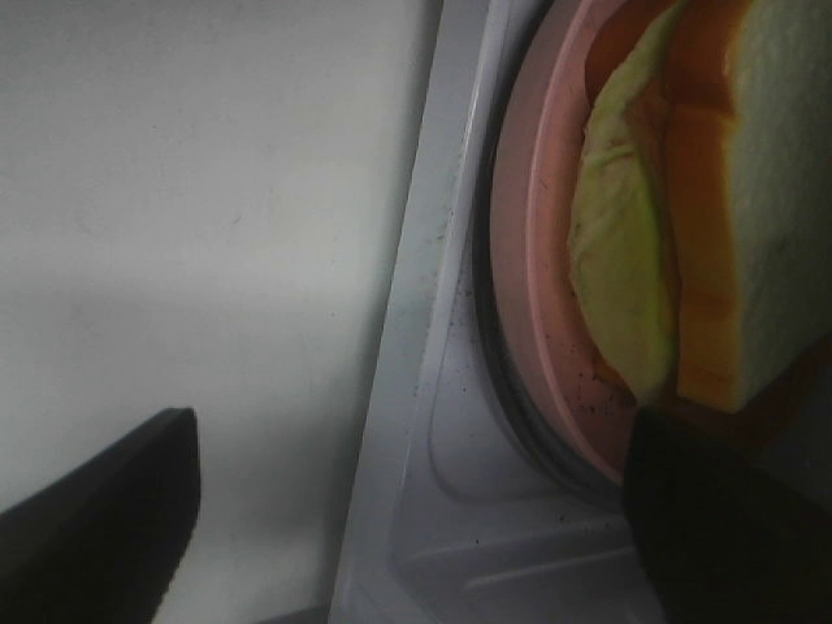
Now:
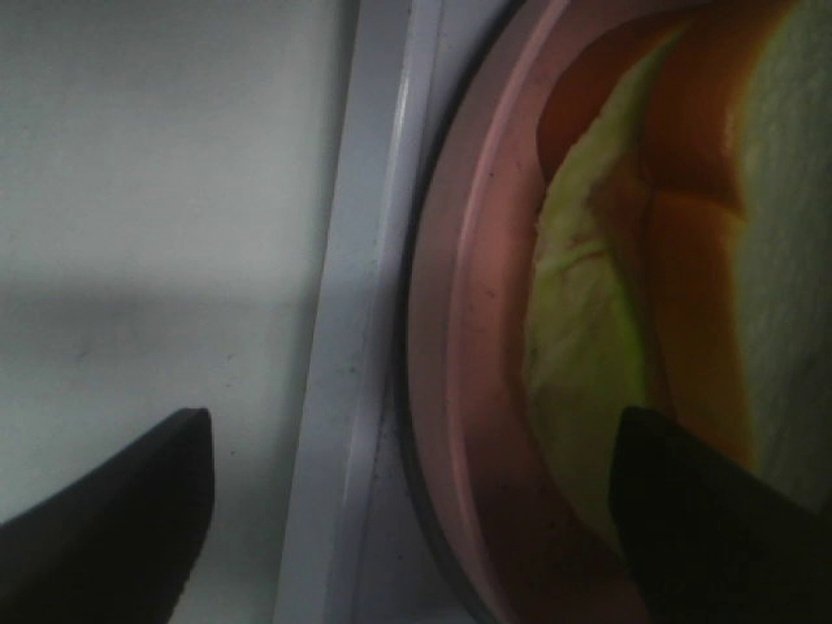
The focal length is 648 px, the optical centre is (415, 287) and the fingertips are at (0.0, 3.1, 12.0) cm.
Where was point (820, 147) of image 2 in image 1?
[794, 79]
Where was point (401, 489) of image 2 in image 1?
[472, 329]
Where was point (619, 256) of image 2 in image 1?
[644, 157]
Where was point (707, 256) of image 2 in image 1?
[709, 151]
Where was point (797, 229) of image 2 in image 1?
[775, 138]
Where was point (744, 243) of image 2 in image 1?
[736, 141]
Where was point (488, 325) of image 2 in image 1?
[543, 210]
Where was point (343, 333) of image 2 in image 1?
[432, 212]
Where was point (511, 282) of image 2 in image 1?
[561, 179]
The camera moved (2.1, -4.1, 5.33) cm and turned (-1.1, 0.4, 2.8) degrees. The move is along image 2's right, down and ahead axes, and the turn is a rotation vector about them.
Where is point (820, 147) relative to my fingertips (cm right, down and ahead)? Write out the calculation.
In image 1: (794, 79)
Lens distortion: small
Corrected for the turn = (794, 79) rotated by (1.1, -0.4, -2.8) degrees = (780, 48)
Shift in y = 48 − 147 = -99 px
Pixels from centre = 48 − 287 = -239 px
Depth = (focal length × move down − pixels from centre × move ahead) / shift = (648 × (-4.1) − (-239) × 5.33) / (-99) = (-2656.8 − (-1273.87)) / (-99) = -1382.93 / (-99) = 14.0 cm
Right of the camera ≈ 8.6 cm
Down from the camera ≈ -3.0 cm
Offset = (right, down, depth) − fingertips = (8.6, -3.0, 14.0) − (0.0, 3.1, 12.0) = (8.6, -6.1, 2.0) cm
Between the fingers? no
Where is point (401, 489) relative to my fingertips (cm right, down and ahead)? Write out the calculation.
In image 1: (472, 329)
Lens distortion: small
Corrected for the turn = (472, 329) rotated by (1.1, -0.4, -2.8) degrees = (469, 314)
Shift in y = 314 − 489 = -175 px
Pixels from centre = 314 − 287 = 27 px
Depth = (focal length × move down − pixels from centre × move ahead) / shift = (648 × (-4.1) − 27 × 5.33) / (-175) = (-2656.8 − 143.91) / (-175) = -2800.71 / (-175) = 16.0 cm
Right of the camera = (x − centre x) × depth / focal length = (401 − 415) × 16.0 / 648 = -0.3 cm
Down from the camera = (y − centre y) × depth / focal length = (489 − 287) × 16.0 / 648 = 5.0 cm
Offset = (right, down, depth) − fingertips = (-0.3, 5.0, 16.0) − (0.0, 3.1, 12.0) = (-0.3, 1.9, 4.0) cm
Between the fingers? no
